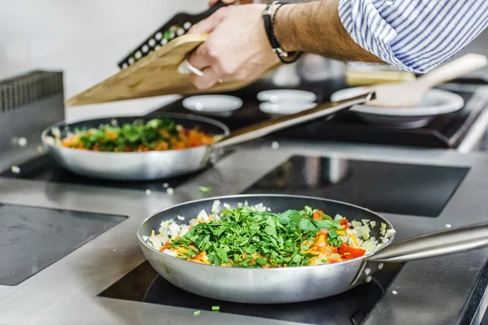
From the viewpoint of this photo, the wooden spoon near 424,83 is 210.8 cm away.
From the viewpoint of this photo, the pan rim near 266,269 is 129.4 cm away.
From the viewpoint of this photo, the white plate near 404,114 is 204.7 cm away.
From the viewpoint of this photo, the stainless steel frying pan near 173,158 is 172.9 cm away.
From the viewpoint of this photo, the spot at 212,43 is 160.9 cm away.
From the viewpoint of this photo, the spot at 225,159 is 189.1 cm away.
